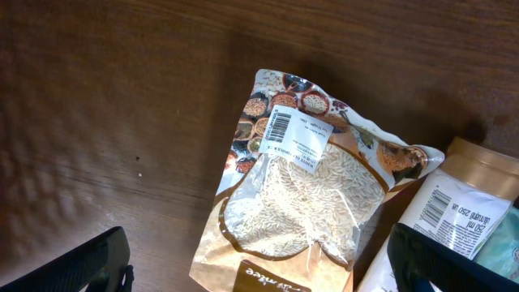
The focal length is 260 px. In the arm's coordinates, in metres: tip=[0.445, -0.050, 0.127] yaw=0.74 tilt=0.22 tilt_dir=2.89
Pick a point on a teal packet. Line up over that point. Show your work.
Teal packet: at (498, 255)
Going straight down, the gripper lands at: (277, 149)
Error right in the picture ≈ 0.174 m
Error up in the picture ≈ -0.076 m
Picture right, in the arm's axes = (cos(yaw), sin(yaw)) = (cos(0.74), sin(0.74)) = (0.738, 0.674)
Picture up, in the arm's axes = (-sin(yaw), cos(yaw)) = (-0.674, 0.738)
Move = error right · picture right + error up · picture up = 0.174 · (0.738, 0.674) + (-0.076) · (-0.674, 0.738) = (0.180, 0.061) m
Target = tip + move = (0.445, -0.050) + (0.180, 0.061) = (0.625, 0.011) m
Length of the move = √(0.180² + 0.061²) = 0.190 m
Lined up to begin with (within 0.02 m)? 0.190 ≥ 0.02, so no
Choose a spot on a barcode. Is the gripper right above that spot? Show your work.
Barcode: at (439, 202)
Going straight down, the gripper lands at: (277, 149)
Error right in the picture ≈ 0.115 m
Error up in the picture ≈ -0.028 m
Picture right, in the arm's axes = (cos(yaw), sin(yaw)) = (cos(0.74), sin(0.74)) = (0.738, 0.674)
Picture up, in the arm's axes = (-sin(yaw), cos(yaw)) = (-0.674, 0.738)
Move = error right · picture right + error up · picture up = 0.115 · (0.738, 0.674) + (-0.028) · (-0.674, 0.738) = (0.104, 0.057) m
Target = tip + move = (0.445, -0.050) + (0.104, 0.057) = (0.549, 0.007) m
Length of the move = √(0.104² + 0.057²) = 0.119 m
Lined up (within 0.02 m)? 0.119 ≥ 0.02, so no
